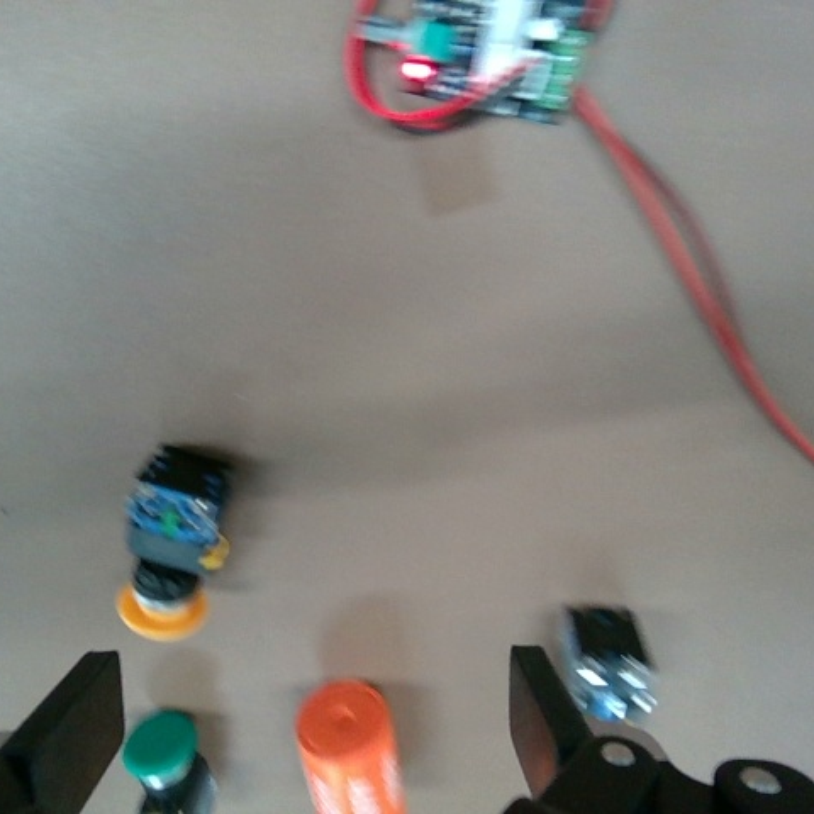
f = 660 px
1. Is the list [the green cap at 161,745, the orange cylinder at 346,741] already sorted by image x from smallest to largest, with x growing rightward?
yes
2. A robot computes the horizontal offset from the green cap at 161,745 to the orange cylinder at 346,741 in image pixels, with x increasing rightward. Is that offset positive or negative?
positive
